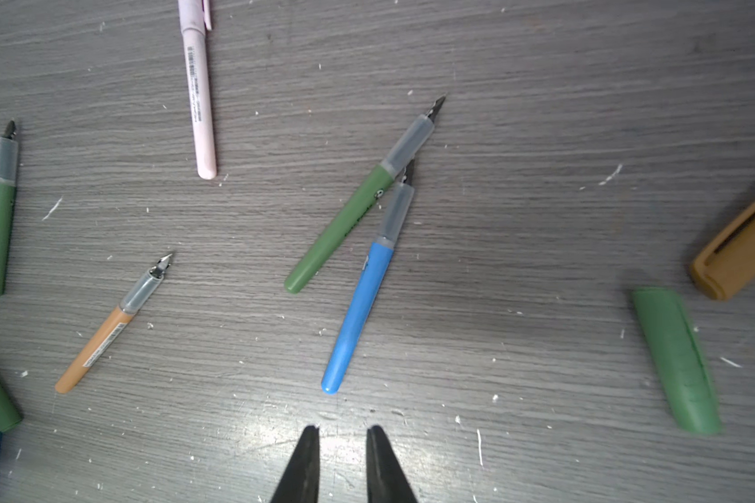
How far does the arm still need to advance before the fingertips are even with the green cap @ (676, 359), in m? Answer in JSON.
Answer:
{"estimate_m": 0.033}
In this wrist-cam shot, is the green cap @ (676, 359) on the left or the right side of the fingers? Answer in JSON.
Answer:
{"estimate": "right"}
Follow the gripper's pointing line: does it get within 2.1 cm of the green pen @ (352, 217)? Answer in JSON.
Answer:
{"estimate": false}
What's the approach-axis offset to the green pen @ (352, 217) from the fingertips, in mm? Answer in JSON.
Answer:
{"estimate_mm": 90}
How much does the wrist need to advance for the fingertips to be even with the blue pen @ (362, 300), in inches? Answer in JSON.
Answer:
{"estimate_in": 2.8}
